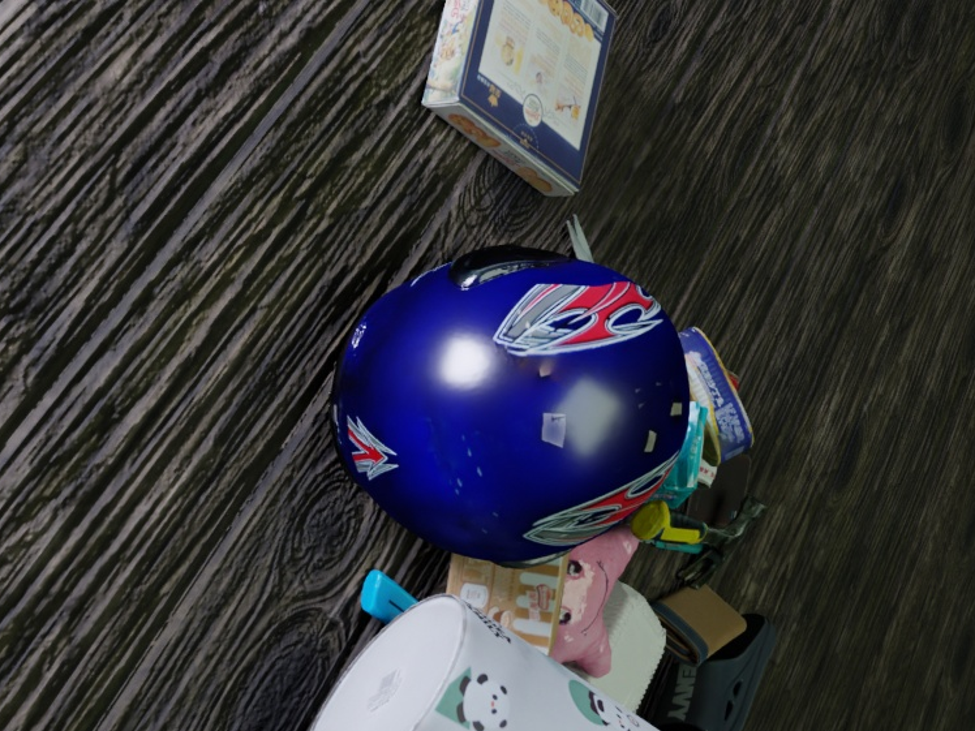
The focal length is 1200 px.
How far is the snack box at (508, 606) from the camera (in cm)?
103.6
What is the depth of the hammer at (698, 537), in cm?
127.3
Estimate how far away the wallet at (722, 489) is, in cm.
143.0
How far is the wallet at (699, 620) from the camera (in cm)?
136.0
